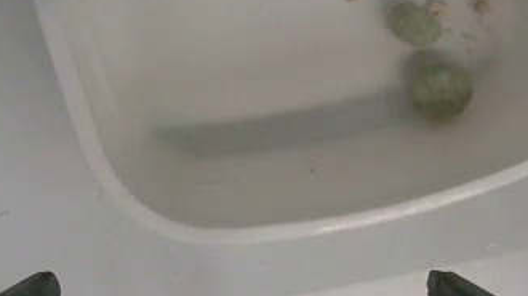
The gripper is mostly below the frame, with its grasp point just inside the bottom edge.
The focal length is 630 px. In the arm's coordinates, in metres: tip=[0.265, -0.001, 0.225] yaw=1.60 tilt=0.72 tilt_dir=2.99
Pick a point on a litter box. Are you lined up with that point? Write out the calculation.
Litter box: pixel (237, 96)
Where the gripper would land if lowered vertically: (191, 182)
Error right in the picture ≈ 0.027 m
Error up in the picture ≈ 0.045 m
Picture right, in the arm's axes = (cos(yaw), sin(yaw)) = (cos(1.60), sin(1.60)) = (-0.029, 1.000)
Picture up, in the arm's axes = (-sin(yaw), cos(yaw)) = (-1.000, -0.029)
Move = error right × picture right + error up × picture up = 0.027 × (-0.029, 1.000) + 0.045 × (-1.000, -0.029) = (-0.046, 0.026) m
New position = tip + move = (0.265, -0.001) + (-0.046, 0.026) = (0.219, 0.025) m
Length of the move = √((-0.046)² + 0.026²) = 0.053 m
Lined up (within 0.02 m)? 0.053 ≥ 0.02, so no
